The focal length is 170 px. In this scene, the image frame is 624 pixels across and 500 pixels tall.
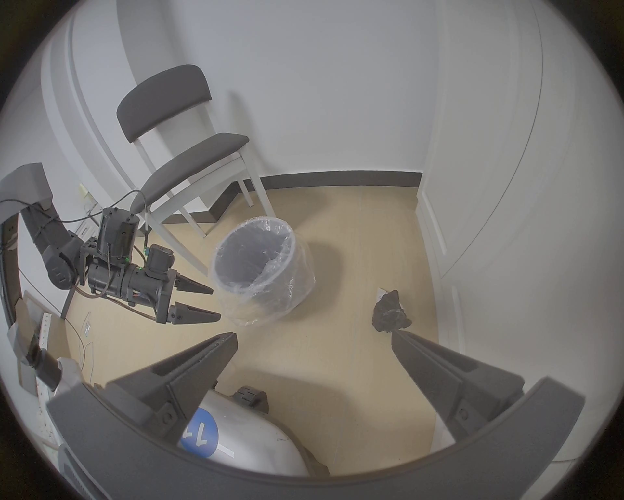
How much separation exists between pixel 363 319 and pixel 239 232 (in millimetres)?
455

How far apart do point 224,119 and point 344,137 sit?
0.63 m

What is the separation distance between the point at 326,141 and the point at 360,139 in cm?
16.6

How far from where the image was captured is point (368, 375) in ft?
1.27

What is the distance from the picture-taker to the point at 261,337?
501 millimetres

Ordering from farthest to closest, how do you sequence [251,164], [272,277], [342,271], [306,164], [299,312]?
[306,164] > [342,271] > [299,312] > [251,164] > [272,277]

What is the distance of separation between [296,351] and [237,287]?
0.28 metres

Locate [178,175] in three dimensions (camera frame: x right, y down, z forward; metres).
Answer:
(-0.342, -0.191, 0.337)

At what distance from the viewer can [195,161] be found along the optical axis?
35.8cm

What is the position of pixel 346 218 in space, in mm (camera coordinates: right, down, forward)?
(156, -145, 746)

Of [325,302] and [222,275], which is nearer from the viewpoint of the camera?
[222,275]

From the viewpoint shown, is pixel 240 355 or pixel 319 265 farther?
pixel 319 265

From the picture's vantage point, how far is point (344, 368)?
41.0cm

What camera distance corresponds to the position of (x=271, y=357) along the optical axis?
458mm

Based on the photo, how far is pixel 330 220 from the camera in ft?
2.48

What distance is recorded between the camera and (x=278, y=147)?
786 millimetres

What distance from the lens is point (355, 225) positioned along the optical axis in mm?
715

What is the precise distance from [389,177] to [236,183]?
0.94m

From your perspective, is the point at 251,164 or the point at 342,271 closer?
the point at 251,164

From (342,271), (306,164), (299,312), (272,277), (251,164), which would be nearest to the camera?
(272,277)

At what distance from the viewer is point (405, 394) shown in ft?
1.09

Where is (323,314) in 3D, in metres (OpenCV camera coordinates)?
(0.037, 0.202, 0.515)

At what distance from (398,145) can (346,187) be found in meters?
0.35
